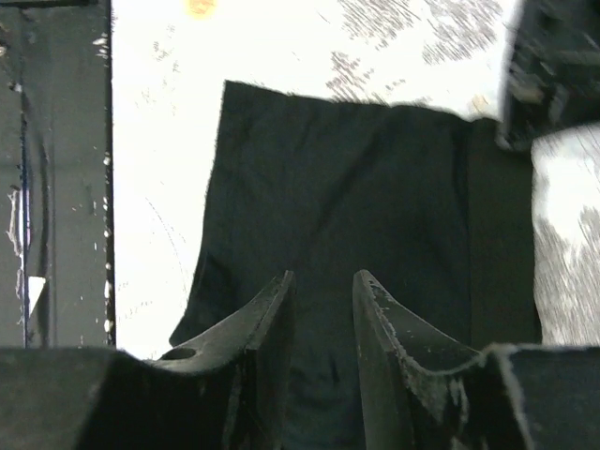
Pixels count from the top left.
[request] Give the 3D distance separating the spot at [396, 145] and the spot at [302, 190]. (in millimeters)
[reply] They're about 65 mm apart.
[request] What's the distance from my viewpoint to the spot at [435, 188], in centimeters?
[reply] The spot at [435, 188] sits about 24.6 cm away.
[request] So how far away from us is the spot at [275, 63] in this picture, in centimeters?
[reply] Looks like 26.4 cm.
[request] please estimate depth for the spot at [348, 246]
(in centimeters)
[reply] Somewhere near 25.6 cm.
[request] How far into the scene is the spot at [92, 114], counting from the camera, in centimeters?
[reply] It's roughly 28.5 cm from the lens.
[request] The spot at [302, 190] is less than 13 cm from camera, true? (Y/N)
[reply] N
